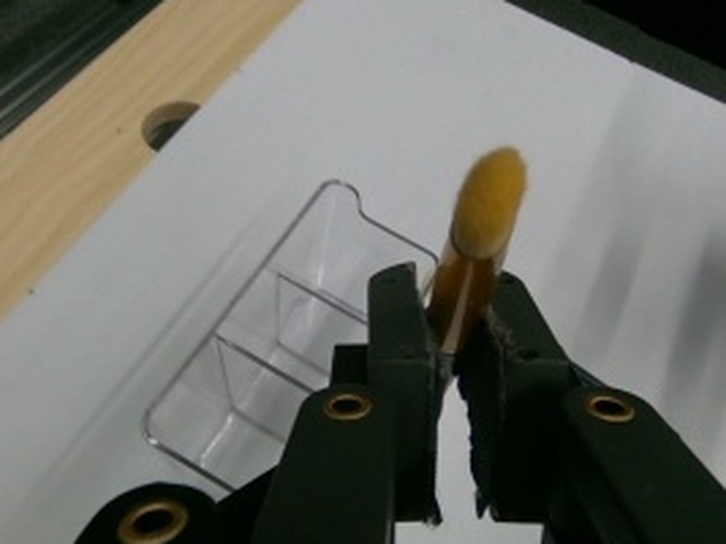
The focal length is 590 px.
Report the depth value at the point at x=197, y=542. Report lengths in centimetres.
5.4 cm.
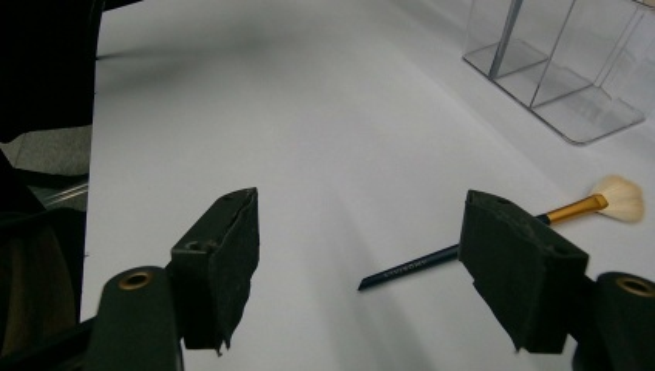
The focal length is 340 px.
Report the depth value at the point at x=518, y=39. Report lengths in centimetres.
22.5 cm.
